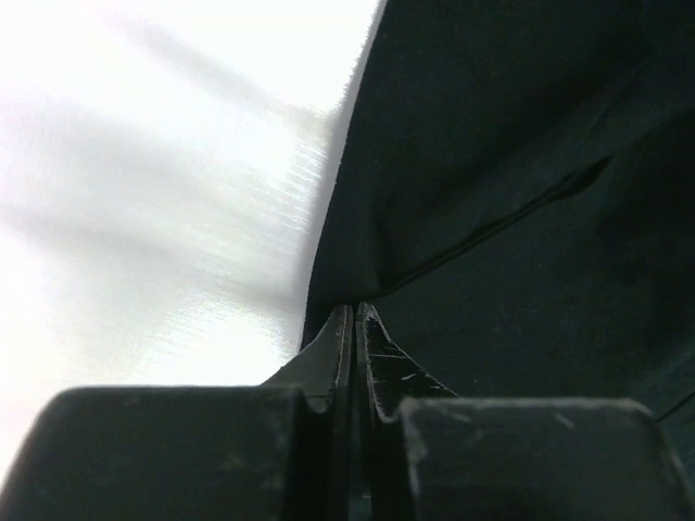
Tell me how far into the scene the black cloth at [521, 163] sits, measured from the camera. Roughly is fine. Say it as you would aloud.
One hundred forty-seven millimetres
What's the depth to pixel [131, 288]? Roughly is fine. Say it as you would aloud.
One hundred forty-five millimetres
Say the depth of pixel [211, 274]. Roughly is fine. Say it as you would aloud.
One hundred forty-nine millimetres
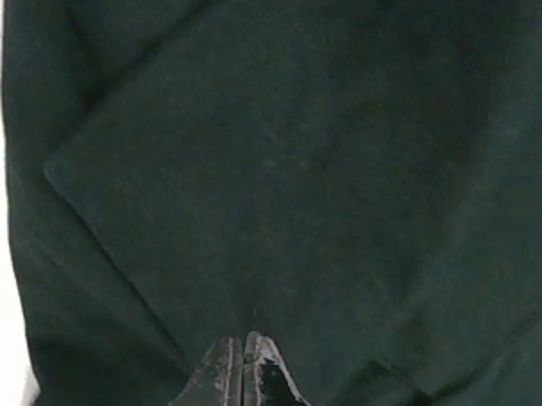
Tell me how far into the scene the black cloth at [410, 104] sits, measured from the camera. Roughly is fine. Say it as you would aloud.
Two hundred fourteen millimetres
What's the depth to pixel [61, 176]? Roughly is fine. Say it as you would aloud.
One hundred ninety-one millimetres
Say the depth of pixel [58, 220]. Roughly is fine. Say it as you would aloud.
One hundred ninety-six millimetres
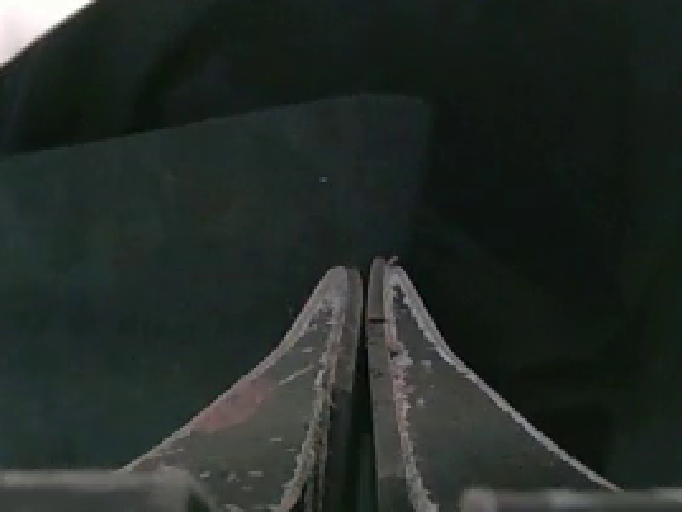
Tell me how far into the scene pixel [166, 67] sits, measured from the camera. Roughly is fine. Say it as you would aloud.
Two hundred forty-three millimetres
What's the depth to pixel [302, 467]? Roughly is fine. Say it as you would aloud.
Eighty-one millimetres
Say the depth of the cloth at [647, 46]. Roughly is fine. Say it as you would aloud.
One hundred eighty-eight millimetres
